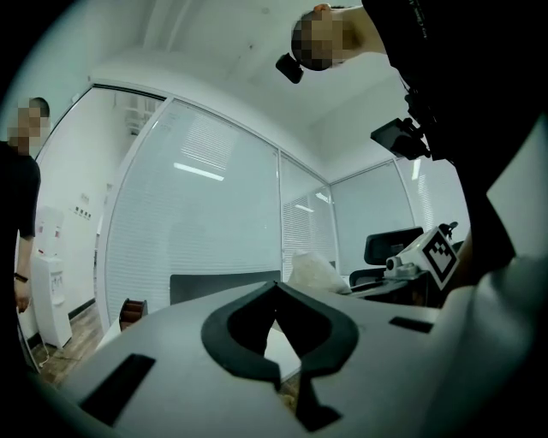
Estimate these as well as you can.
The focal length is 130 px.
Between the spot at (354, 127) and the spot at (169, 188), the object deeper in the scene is the spot at (354, 127).
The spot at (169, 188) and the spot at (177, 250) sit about 16 inches from each other.
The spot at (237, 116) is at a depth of 47 inches.
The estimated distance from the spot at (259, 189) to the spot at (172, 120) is 38 inches.
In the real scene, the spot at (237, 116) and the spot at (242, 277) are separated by 64 inches, point to point.
